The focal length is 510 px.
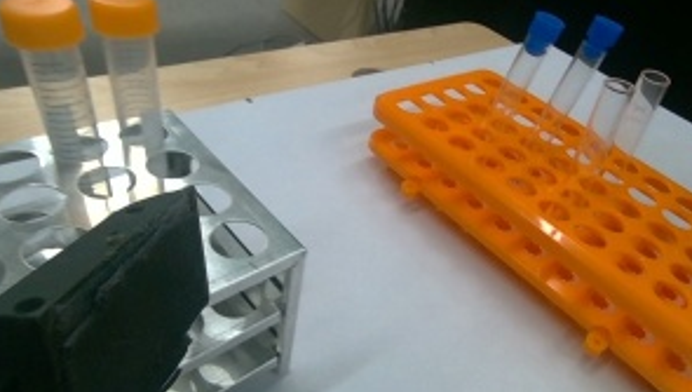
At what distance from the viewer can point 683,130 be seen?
0.473m

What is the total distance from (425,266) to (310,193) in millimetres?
85

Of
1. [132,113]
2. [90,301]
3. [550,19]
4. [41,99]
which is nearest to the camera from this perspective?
[90,301]

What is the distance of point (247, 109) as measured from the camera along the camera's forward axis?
0.380 meters

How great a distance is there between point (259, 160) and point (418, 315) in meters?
0.147

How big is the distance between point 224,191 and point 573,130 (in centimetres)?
25.2

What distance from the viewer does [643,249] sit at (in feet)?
0.831

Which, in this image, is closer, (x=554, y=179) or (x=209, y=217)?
(x=209, y=217)

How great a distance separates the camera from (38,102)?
0.595 ft

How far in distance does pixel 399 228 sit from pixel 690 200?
0.587 feet

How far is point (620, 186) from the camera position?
29.0cm

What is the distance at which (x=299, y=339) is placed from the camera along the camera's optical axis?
9.33 inches

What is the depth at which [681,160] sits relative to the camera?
425 millimetres

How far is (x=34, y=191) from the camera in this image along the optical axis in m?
0.181

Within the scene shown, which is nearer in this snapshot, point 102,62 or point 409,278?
point 409,278

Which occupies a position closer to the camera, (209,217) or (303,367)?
(209,217)

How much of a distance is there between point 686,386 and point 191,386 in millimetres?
213

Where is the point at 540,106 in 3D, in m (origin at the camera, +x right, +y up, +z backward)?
(0.140, 0.064, -0.353)

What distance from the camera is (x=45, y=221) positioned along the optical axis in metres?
0.172

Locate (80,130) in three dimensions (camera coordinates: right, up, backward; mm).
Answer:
(-92, 23, -188)

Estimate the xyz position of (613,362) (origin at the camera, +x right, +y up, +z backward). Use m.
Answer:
(0.139, -0.087, -0.250)

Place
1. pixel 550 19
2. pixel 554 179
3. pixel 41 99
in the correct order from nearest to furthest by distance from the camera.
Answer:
pixel 41 99 < pixel 550 19 < pixel 554 179

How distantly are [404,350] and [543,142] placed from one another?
0.164m
